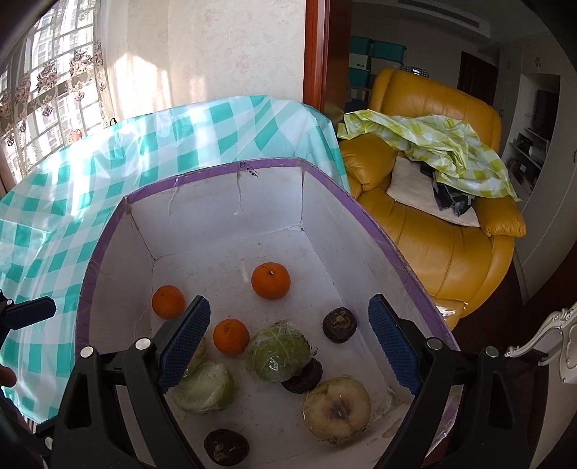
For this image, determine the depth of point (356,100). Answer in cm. 296.4 cm
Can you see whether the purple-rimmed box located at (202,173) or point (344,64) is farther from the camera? point (344,64)
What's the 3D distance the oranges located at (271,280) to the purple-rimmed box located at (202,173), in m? 0.155 m
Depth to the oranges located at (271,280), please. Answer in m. 0.239 m
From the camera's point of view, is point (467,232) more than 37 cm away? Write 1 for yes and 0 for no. 1
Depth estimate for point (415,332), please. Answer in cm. 7.4 cm
